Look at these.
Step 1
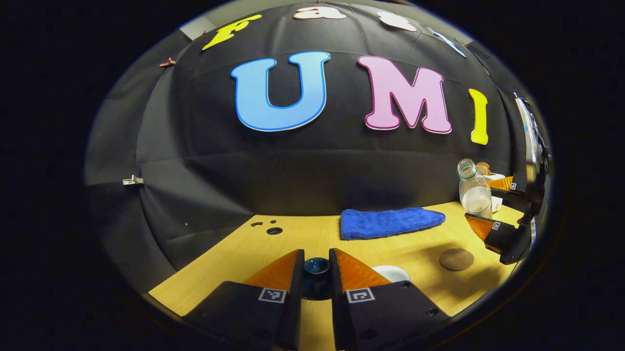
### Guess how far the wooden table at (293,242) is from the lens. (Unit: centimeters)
It's roughly 40.5 cm from the lens.

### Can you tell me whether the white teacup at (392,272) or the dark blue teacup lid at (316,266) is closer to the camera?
It looks like the dark blue teacup lid is nearer.

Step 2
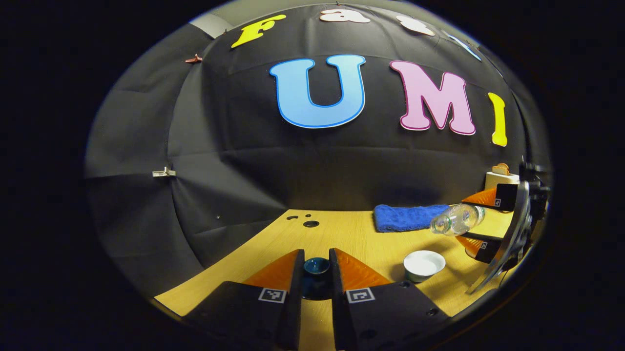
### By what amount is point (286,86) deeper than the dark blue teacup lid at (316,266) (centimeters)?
31.0 cm, approximately.

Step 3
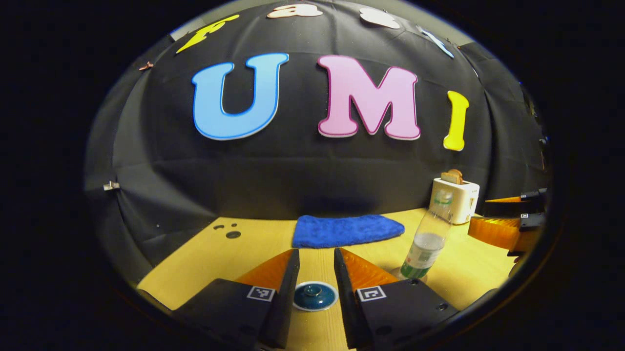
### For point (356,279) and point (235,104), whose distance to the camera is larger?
Looks like point (235,104).

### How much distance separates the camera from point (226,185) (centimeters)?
Close to 47.7 cm.

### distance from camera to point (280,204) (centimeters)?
Roughly 51.6 cm from the viewpoint.

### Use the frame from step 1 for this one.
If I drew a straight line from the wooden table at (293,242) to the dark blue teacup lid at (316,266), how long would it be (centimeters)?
Somewhere around 31.8 cm.

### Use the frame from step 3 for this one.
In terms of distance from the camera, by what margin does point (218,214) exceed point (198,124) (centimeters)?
Around 19.6 cm deeper.

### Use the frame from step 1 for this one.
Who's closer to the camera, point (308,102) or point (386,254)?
Point (386,254) is closest.

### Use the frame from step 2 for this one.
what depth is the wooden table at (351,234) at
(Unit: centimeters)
About 42.1 cm from the camera.

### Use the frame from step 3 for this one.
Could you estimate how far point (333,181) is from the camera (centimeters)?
47.5 cm, roughly.

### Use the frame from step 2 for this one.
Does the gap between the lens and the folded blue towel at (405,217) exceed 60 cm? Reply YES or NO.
NO

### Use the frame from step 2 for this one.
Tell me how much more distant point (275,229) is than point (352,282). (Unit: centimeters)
My estimate is 39.5 cm.

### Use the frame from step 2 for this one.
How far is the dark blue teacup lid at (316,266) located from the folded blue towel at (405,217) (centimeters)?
They're about 44.7 cm apart.

